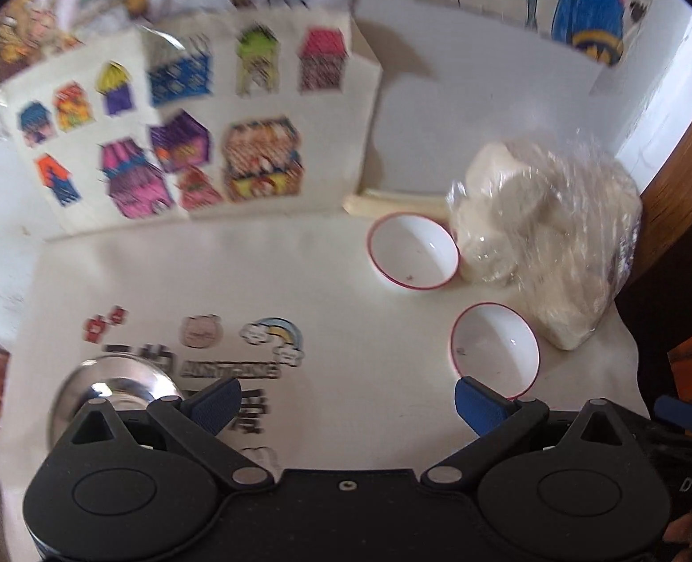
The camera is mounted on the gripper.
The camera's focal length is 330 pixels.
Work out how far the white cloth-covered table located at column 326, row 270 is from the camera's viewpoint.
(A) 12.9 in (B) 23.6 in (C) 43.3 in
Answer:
A
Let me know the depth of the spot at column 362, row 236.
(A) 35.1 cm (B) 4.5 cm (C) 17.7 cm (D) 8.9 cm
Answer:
A
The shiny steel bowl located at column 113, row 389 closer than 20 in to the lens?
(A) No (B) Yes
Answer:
B
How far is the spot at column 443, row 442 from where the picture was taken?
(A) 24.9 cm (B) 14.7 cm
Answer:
A
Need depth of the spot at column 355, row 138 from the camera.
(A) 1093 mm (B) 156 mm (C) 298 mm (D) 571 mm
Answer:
C
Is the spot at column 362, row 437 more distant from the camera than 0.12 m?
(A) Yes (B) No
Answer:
A
